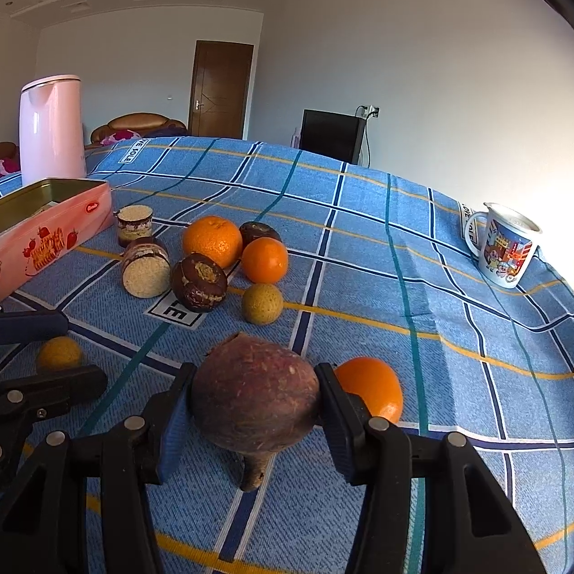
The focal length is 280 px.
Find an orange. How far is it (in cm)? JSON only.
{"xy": [214, 238], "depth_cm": 19.6}
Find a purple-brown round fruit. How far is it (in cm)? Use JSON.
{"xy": [254, 393], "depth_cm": 8.6}
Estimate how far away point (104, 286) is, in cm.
18.0
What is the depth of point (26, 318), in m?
0.12
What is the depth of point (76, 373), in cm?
9.9
